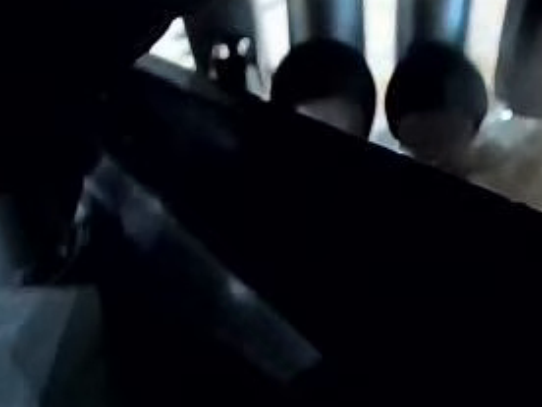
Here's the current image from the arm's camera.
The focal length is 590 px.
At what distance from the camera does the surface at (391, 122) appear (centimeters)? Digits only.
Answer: 11.9
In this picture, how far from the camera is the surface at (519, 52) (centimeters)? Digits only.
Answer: 10.4
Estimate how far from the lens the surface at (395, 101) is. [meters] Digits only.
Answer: 0.117
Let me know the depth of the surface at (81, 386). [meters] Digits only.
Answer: 0.122
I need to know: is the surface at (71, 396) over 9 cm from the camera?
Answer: yes
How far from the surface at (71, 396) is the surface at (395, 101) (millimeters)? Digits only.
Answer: 83
